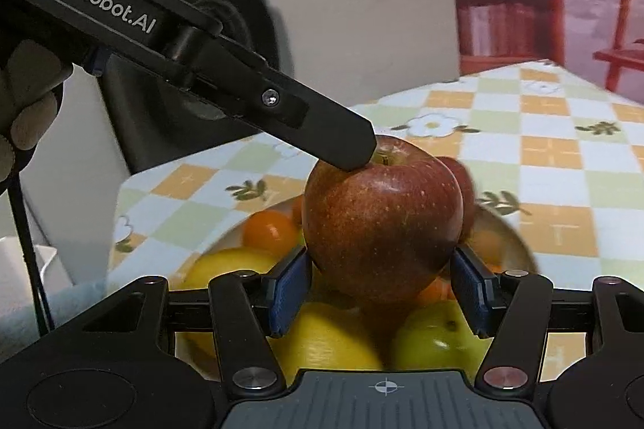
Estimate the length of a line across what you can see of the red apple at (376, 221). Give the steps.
True span ≈ 5.3 cm
Endpoints: (345, 293), (411, 144)
Apparent span = √((411 - 345)² + (293 - 144)²) = 163 px
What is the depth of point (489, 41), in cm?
78.8
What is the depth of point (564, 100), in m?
0.454
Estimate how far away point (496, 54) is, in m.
0.794
